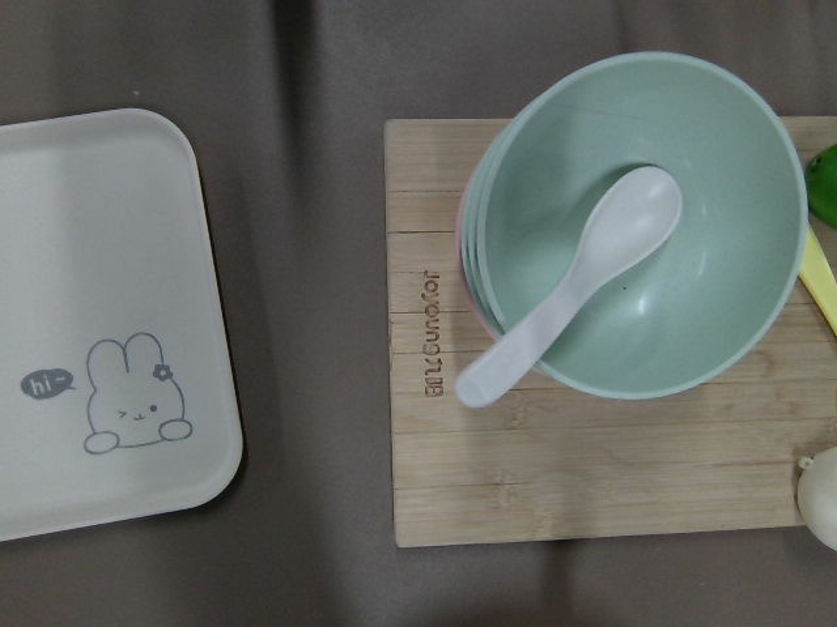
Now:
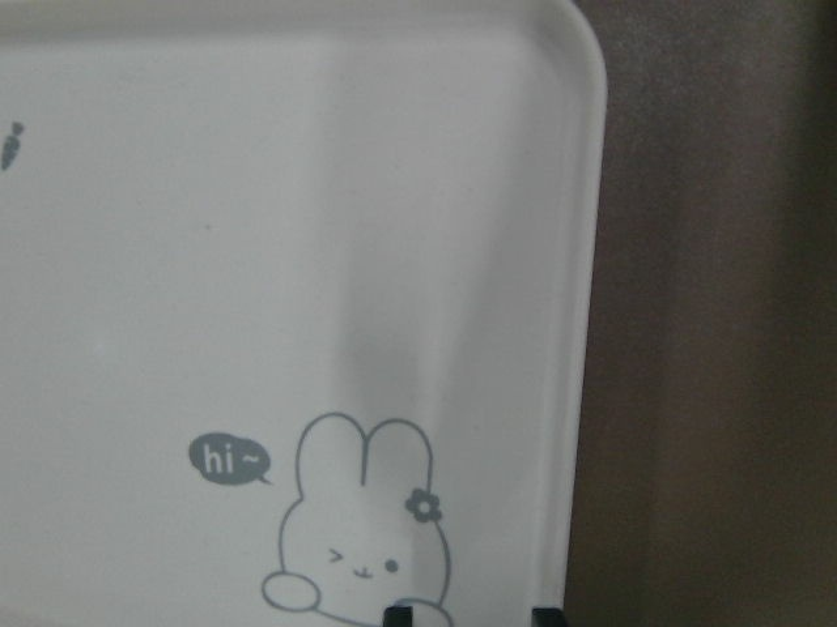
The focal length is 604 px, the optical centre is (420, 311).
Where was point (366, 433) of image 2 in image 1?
[123, 345]
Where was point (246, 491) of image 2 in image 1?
[62, 397]
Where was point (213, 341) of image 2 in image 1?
[21, 322]
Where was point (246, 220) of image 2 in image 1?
[26, 251]
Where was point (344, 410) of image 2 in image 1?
[108, 337]
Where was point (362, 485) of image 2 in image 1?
[128, 372]
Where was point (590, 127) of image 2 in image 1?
[197, 172]
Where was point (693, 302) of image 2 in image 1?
[262, 241]
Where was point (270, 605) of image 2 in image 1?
[91, 454]
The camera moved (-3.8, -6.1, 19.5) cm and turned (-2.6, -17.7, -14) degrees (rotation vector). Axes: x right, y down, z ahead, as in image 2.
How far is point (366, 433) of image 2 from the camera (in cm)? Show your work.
Same point in image 1: (123, 345)
Lens distortion: small
Without the rotation = (123, 345) rotated by (2.6, 17.7, 14) degrees = (332, 271)
Shift in y = 271 - 433 = -162 px
Pixels from centre = 271 - 311 = -40 px
Depth = (focal length × move down - pixels from centre × move ahead) / shift = (604 × (-6.1) - (-40) × 19.5) / (-162) = (-3684.4 - (-780)) / (-162) = -2904.4 / (-162) = 17.9 cm
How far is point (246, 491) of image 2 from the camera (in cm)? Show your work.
Same point in image 1: (62, 397)
Lens distortion: small
Without the rotation = (62, 397) rotated by (2.6, 17.7, 14) degrees = (275, 304)
Shift in y = 304 - 491 = -187 px
Pixels from centre = 304 - 311 = -7 px
Depth = (focal length × move down - pixels from centre × move ahead) / shift = (604 × (-6.1) - (-7) × 19.5) / (-187) = (-3684.4 - (-136.5)) / (-187) = -3547.9 / (-187) = 19.0 cm
